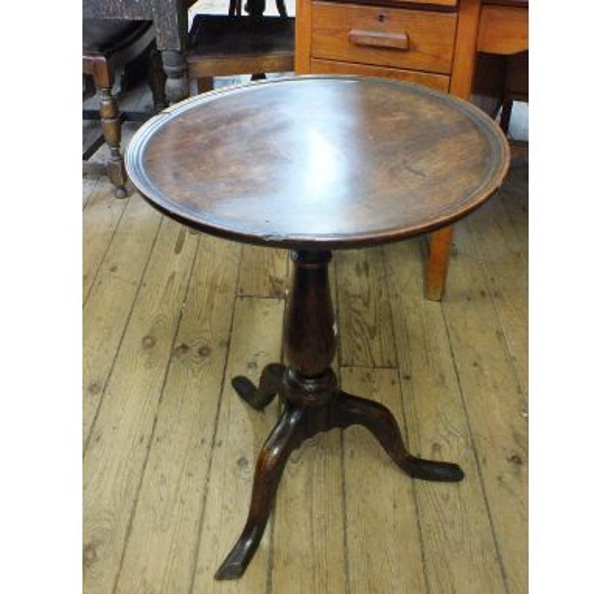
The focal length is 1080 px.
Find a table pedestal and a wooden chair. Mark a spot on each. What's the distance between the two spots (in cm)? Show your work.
Table pedestal: at (310, 403), depth ~ 191.8 cm
Wooden chair: at (101, 69), depth ~ 272.3 cm
Difference across the image ~ 92.8 cm
Depth difference = 272.3 - 191.8 = 80.5 cm
Distance = sqrt(difference across the image**2 + depth difference**2) = sqrt(92.8**2 + 80.5**2) = 122.8 cm
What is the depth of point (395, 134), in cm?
174.1
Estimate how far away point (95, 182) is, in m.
3.082
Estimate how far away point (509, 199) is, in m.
3.024
